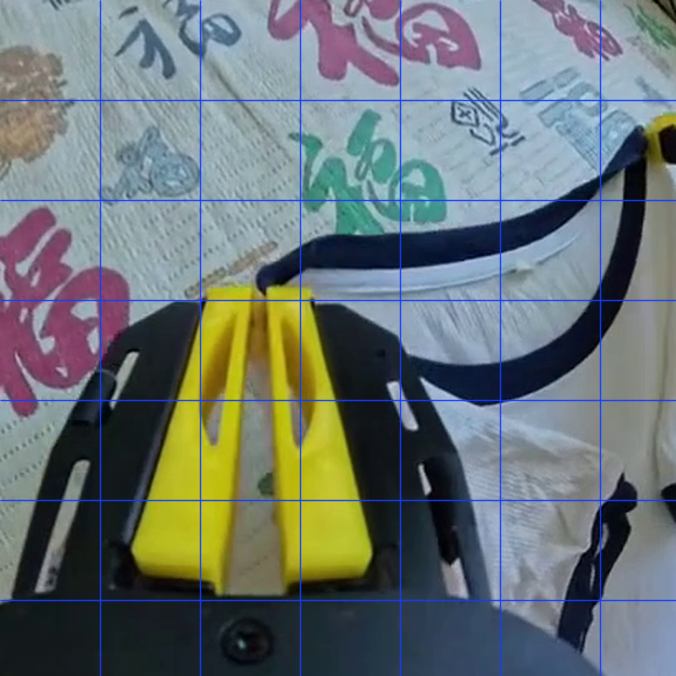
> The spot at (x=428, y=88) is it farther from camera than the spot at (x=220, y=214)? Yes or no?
Yes.
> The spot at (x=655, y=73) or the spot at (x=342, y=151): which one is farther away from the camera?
spot at (x=655, y=73)
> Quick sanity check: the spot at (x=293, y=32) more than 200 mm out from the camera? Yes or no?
Yes.
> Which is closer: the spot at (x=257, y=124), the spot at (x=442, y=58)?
spot at (x=257, y=124)
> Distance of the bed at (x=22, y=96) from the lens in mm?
317
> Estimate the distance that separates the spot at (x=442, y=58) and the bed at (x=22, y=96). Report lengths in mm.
415
